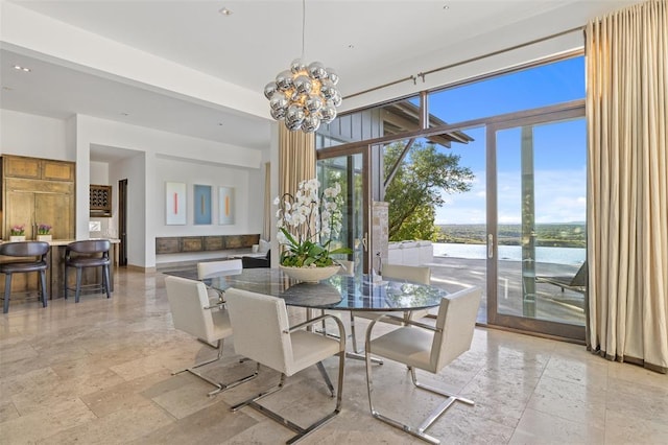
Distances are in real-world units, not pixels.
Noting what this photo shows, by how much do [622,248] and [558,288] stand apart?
2.59ft

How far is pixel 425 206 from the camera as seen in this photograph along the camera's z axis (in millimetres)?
10547

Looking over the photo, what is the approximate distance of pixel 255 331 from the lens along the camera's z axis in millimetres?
1990

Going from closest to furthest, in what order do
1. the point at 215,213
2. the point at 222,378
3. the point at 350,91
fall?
1. the point at 222,378
2. the point at 350,91
3. the point at 215,213

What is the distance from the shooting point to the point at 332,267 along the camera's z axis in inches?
104

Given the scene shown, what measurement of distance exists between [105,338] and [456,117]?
14.7ft

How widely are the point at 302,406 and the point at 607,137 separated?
10.9ft

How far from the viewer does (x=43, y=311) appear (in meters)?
4.59

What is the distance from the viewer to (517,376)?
2.68 m

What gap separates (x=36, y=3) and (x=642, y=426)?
5716 millimetres

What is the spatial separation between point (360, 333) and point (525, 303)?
1.79m

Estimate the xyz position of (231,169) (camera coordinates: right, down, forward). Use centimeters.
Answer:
(-311, -159, 1055)

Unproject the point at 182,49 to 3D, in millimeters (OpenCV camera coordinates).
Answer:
(-1786, -2032, 4105)

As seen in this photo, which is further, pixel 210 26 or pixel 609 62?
pixel 210 26

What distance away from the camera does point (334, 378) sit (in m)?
2.66

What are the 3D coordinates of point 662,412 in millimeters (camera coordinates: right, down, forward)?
(2043, 1179, 2172)

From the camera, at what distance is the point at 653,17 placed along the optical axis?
2836 mm

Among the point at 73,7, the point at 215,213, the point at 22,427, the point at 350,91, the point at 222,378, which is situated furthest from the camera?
the point at 215,213

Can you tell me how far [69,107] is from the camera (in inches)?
247

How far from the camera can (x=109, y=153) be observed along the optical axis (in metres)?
7.96

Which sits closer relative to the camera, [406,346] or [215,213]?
[406,346]

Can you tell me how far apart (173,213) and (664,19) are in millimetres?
9575

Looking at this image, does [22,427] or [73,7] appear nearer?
[22,427]
